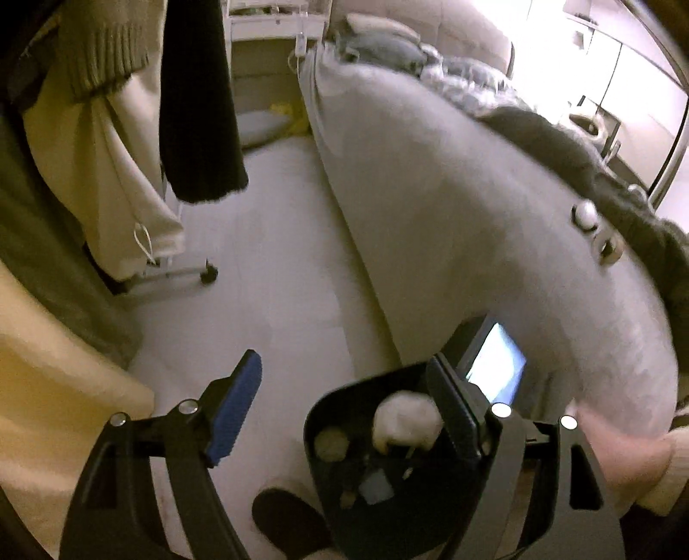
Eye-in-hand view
<question>closest to cam between the spot at pixel <252, 299> and the spot at pixel <485, 421>?</question>
<answer>The spot at pixel <485, 421></answer>
<question>The spot at pixel <501, 458>: more than 3.4 centimetres from the lens or not?</question>
<answer>Yes</answer>
<question>What's farther from the viewpoint: the spot at pixel <469, 409> or the spot at pixel <360, 152>?</question>
<answer>The spot at pixel <360, 152></answer>
<question>Depth of the spot at pixel <431, 443> from the viewer? Report lengths in cm. Round it. Don't use digits.</question>
<answer>Nineteen centimetres</answer>
<question>Tell me how far it is between the spot at pixel <360, 152> and the spot at pixel <485, 421>. Report lengths in cm. Round it. Don't use digits.</question>
<answer>Sixty-four centimetres</answer>
